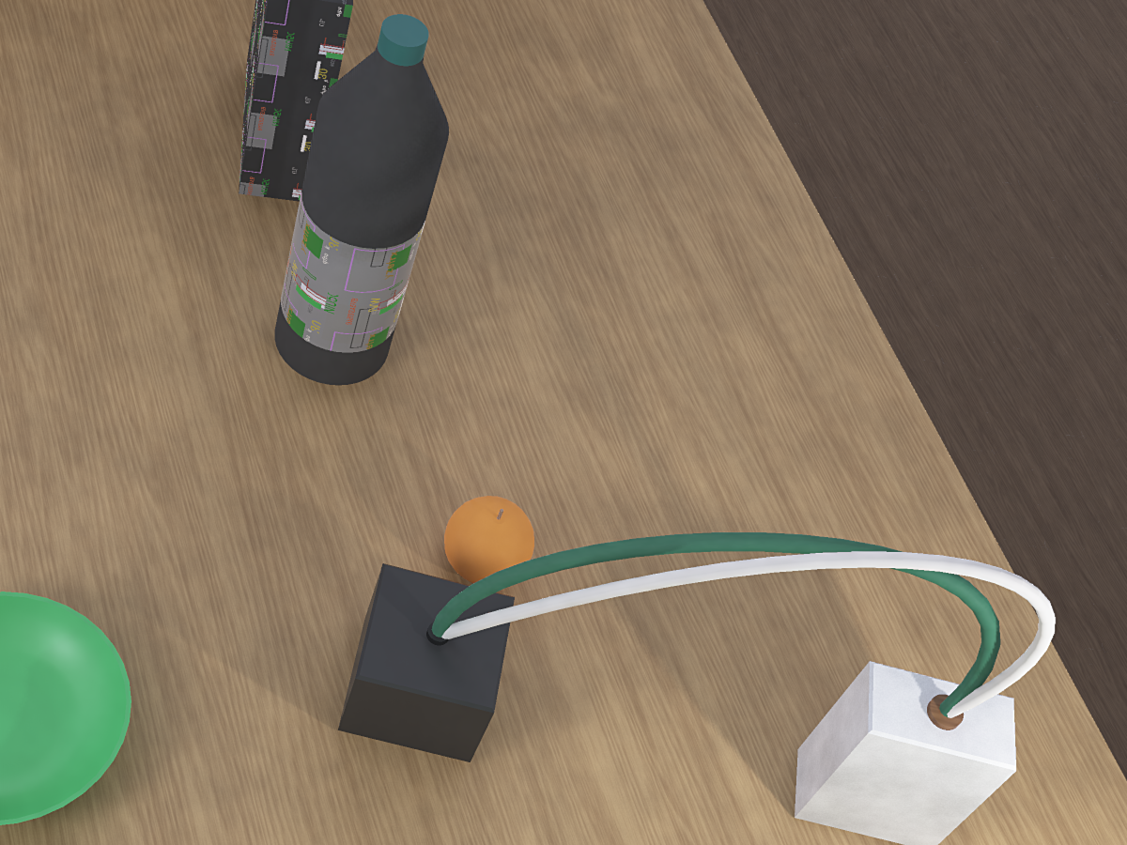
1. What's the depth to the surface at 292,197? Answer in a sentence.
Its depth is about 1.4 m.
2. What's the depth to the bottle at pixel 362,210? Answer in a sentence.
Its depth is about 1.1 m.
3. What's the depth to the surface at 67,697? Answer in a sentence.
Its depth is about 1.1 m.
